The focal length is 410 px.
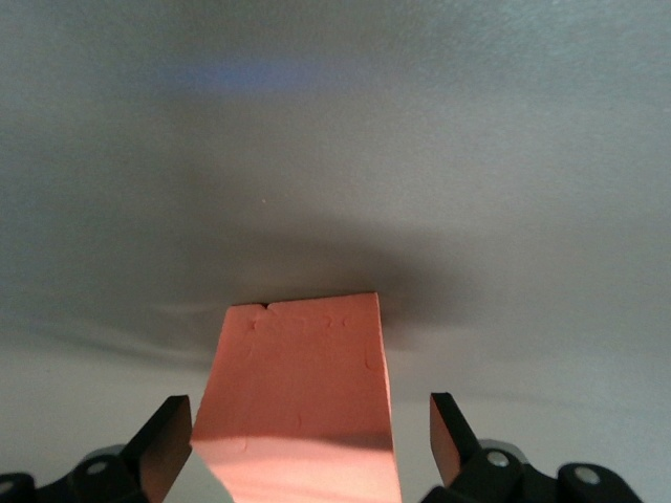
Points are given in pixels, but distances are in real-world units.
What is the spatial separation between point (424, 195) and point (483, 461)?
8.0 centimetres

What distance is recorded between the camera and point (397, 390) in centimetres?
20.1

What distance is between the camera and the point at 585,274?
15.4 cm

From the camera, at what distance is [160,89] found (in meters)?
0.117

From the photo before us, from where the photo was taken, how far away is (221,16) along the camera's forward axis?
0.345 feet

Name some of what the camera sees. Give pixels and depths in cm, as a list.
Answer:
- orange block (298, 403): 12.7 cm

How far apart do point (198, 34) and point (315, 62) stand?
3.2 cm

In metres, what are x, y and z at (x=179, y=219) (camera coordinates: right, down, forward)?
(-0.056, -0.012, 0.144)

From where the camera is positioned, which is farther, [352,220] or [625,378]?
[625,378]

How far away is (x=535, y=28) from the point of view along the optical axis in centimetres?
10.5

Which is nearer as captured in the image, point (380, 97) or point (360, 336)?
point (380, 97)

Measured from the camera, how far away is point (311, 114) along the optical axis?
4.74 inches

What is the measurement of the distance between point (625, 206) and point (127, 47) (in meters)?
0.162

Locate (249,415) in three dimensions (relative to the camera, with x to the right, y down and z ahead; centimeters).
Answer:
(-2.8, 5.1, 12.6)

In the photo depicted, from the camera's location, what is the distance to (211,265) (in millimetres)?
156

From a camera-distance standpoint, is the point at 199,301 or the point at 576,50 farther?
the point at 199,301

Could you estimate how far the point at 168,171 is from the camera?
133 millimetres

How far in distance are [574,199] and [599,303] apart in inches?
2.13
